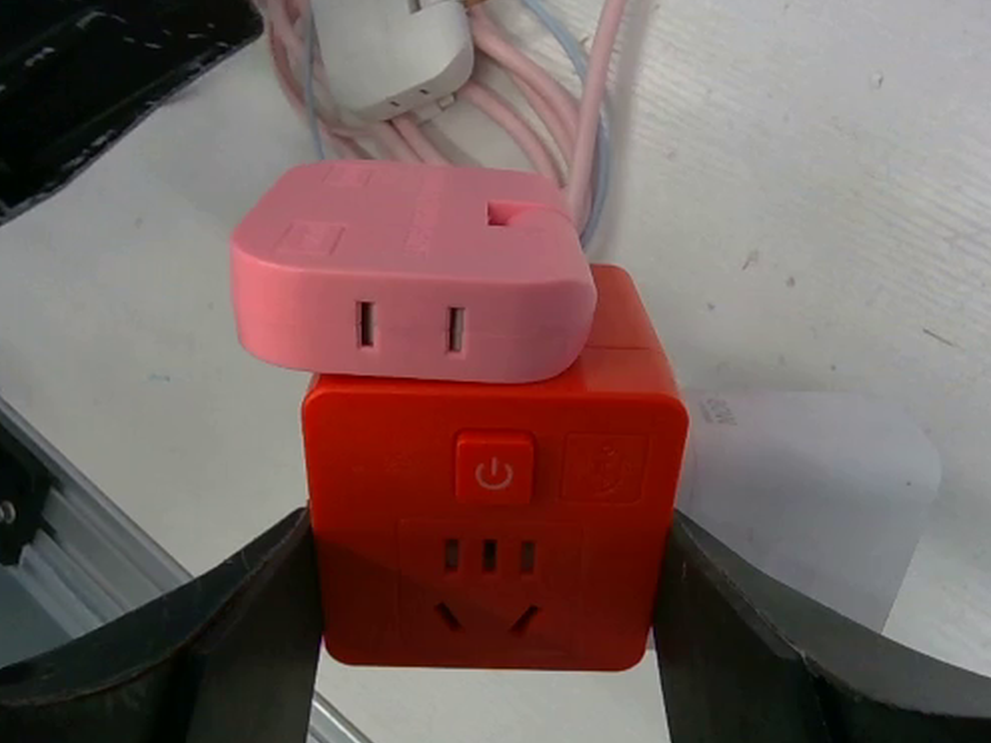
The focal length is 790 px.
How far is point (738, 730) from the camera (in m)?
0.091
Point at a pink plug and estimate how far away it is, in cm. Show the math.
Location: (408, 270)
Edges: (233, 260), (590, 281)
Size in pixels = √((590 − 233)² + (281 − 260)²) = 358 px
Real size ≈ 4.9 cm
Distance from the camera = focal length × real size ÷ size in pixels = 790 × 4.9 ÷ 358 = 10.8 cm
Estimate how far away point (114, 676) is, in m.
0.071
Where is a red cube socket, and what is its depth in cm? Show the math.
Location: (492, 520)
Edges: (308, 468), (680, 468)
Size in pixels = 680 − 308 = 372 px
Real size ≈ 5.7 cm
Distance from the camera = focal length × real size ÷ size in pixels = 790 × 5.7 ÷ 372 = 12.1 cm
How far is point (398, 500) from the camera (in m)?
0.124
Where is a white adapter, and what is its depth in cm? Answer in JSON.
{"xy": [394, 40], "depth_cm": 28.0}
